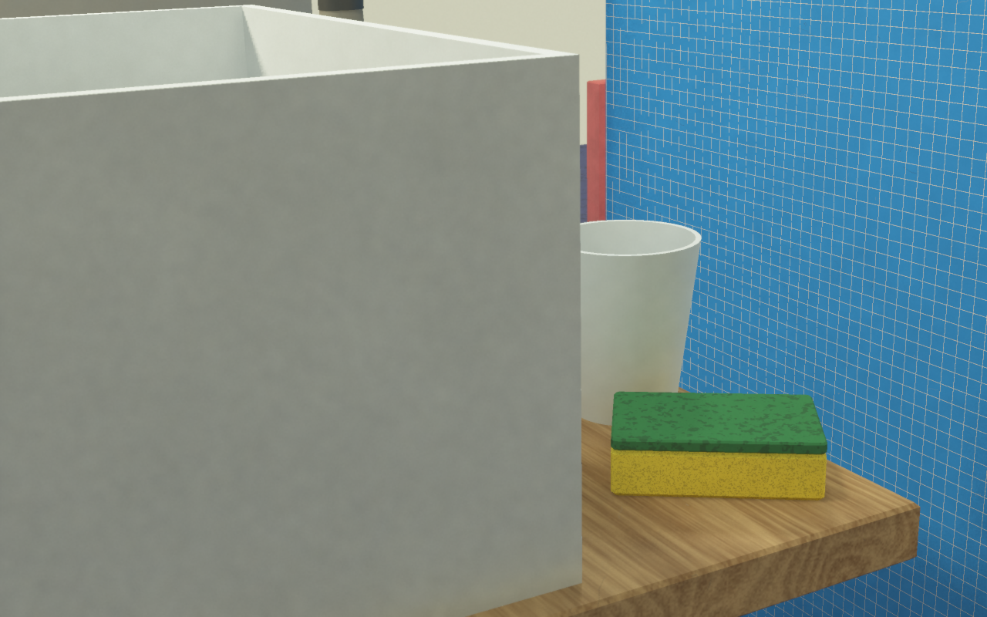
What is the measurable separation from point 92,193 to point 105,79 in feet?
1.310

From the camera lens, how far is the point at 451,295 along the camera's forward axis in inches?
19.08

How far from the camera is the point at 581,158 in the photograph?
18.793 feet

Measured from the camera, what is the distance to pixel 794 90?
45.89 inches

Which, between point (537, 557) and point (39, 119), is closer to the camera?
point (39, 119)

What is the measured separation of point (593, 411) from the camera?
28.26 inches

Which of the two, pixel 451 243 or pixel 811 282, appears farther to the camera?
pixel 811 282

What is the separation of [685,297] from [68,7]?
686mm

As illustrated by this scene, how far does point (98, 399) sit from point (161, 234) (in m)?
0.059

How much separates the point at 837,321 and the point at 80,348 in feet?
2.830

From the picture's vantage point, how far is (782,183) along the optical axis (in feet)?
3.938

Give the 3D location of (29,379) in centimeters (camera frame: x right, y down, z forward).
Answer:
(-15.0, 2.3, 41.9)

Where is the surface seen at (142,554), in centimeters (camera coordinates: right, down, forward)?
(-12.2, 8.6, 45.3)

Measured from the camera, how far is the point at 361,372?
47.5 cm

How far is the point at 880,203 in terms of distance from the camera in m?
1.095

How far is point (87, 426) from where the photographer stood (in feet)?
1.418

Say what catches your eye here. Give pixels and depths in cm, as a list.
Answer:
- sponge [717,446]: 61.4 cm

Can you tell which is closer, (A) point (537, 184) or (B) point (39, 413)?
(B) point (39, 413)
